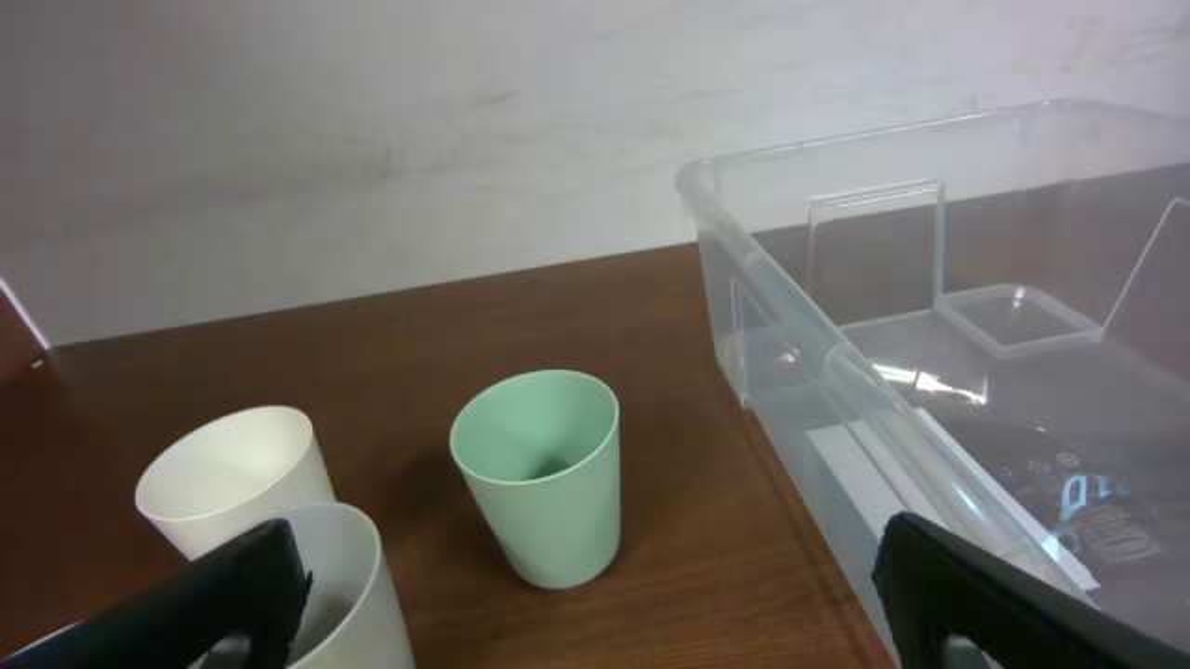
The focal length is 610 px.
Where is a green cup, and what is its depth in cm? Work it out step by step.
Location: (534, 433)
Endpoints: (533, 372), (537, 584)
Apparent size = sqrt((537 - 533)^2 + (584 - 372)^2) = 212 px
Actual size: about 10.1 cm
Distance from the camera = focal length * actual size / apparent size = 610 * 10.1 / 212 = 29.1 cm
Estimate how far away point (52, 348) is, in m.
0.64
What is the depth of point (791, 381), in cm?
29.5
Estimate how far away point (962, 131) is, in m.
0.40
